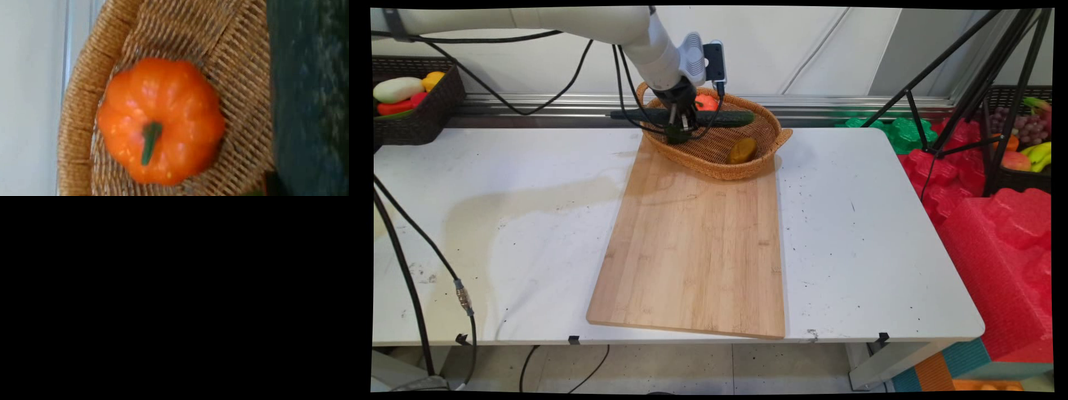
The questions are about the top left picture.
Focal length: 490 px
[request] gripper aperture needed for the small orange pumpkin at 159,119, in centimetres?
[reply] The small orange pumpkin at 159,119: about 7.6cm.
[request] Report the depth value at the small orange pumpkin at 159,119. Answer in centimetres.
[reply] It's roughly 29.3cm from the lens.
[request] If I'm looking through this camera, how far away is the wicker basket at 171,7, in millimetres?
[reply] I'd say 313mm.
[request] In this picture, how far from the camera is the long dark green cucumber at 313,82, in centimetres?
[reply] 15.6cm, roughly.
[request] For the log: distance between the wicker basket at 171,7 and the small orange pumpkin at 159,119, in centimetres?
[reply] Roughly 7.3cm in a straight line.
